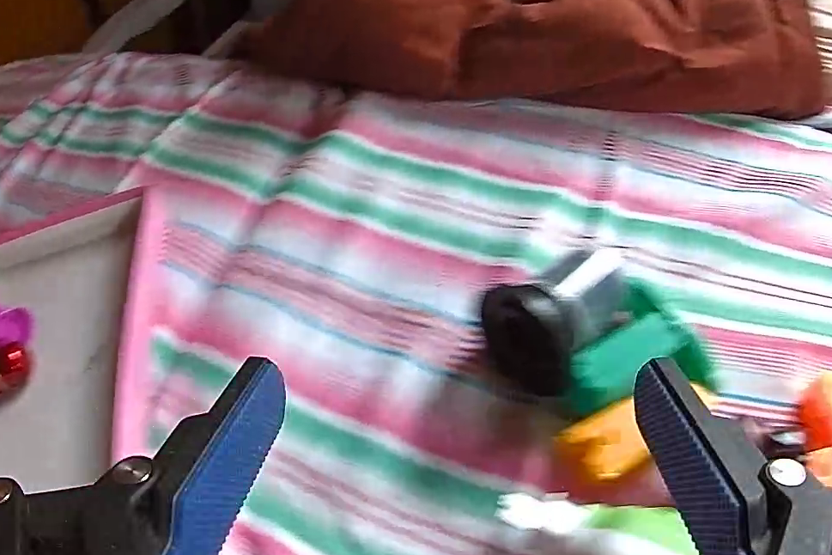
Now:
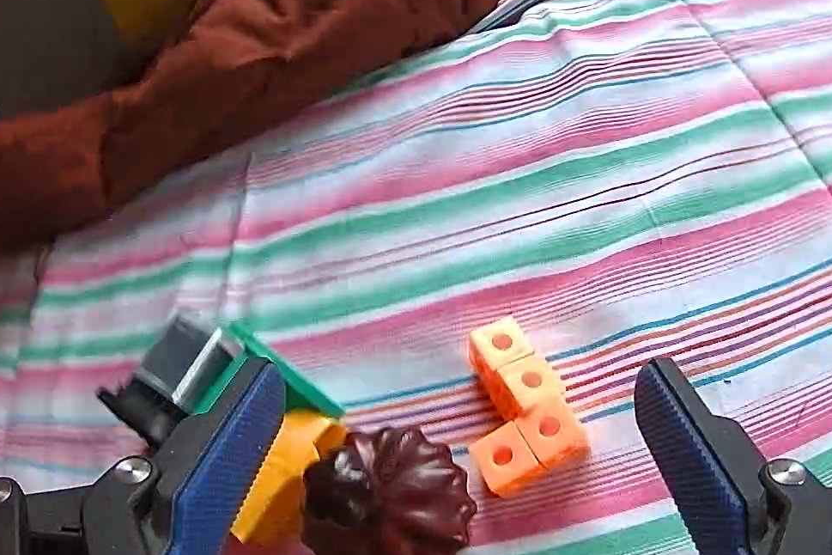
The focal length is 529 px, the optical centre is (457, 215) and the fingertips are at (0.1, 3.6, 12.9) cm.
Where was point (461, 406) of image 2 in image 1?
[780, 424]
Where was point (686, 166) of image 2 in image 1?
out of view
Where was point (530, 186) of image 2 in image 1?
out of view
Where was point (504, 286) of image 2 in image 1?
[820, 346]
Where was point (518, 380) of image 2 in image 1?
out of view
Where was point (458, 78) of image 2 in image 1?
[803, 161]
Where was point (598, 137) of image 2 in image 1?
out of view
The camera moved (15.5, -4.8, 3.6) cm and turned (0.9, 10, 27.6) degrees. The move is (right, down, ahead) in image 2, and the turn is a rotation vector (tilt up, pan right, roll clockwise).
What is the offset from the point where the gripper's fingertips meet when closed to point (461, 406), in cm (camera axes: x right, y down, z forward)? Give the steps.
Same point in image 1: (780, 424)
Lens distortion: too large to triangulate
Estimated depth ~ 20.8 cm
Right of the camera ~ 0.2 cm
Down from the camera ~ 7.9 cm
Offset = (right, down, depth) - fingertips = (0.2, 7.9, 20.8) - (0.1, 3.6, 12.9) = (0.1, 4.3, 7.9) cm
Between the fingers? no
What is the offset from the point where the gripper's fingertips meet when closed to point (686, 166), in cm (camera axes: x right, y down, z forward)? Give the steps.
Same point in image 1: out of view, so can't triangulate
Estimated depth ~ 25.1 cm
Right of the camera ~ 11.7 cm
Down from the camera ~ -2.5 cm
Offset = (right, down, depth) - fingertips = (11.7, -2.5, 25.1) - (0.1, 3.6, 12.9) = (11.6, -6.1, 12.2) cm
Between the fingers? no
